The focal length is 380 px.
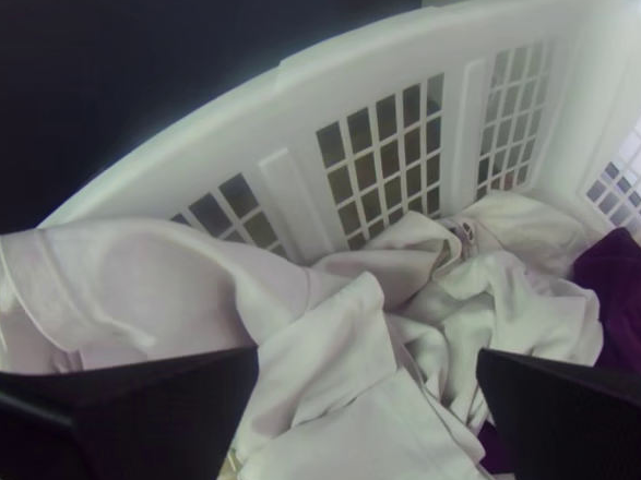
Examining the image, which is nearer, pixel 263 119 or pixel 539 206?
pixel 263 119

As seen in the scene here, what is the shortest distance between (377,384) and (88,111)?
72.3 cm

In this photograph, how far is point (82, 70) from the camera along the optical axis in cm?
54.4

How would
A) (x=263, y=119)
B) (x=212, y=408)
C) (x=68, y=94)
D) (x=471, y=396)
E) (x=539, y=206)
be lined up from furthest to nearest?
(x=68, y=94), (x=539, y=206), (x=471, y=396), (x=263, y=119), (x=212, y=408)

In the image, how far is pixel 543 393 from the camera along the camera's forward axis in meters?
0.067

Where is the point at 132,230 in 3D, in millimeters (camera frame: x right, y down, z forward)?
(-93, -6, 171)

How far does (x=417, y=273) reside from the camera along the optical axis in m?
0.321

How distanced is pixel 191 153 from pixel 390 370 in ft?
0.657

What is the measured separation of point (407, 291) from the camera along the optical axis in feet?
1.067

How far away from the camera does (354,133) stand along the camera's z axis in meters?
0.232

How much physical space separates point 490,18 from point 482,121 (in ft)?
0.327

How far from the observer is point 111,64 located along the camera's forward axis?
1.903 ft

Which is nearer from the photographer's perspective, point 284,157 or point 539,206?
point 284,157

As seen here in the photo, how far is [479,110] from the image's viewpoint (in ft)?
0.886

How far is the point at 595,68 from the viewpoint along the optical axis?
0.265 meters

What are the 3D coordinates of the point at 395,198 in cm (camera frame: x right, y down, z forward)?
(6.2, -3.6, 31.0)

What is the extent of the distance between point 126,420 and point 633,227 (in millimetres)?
470

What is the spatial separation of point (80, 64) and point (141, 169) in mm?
580

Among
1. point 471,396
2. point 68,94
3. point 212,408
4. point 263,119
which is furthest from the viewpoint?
point 68,94

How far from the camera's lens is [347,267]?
0.302 m

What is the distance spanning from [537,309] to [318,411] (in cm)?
17.4

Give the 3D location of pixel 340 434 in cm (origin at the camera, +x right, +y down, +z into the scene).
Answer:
(1.1, 13.9, 24.3)

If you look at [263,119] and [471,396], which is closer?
[263,119]
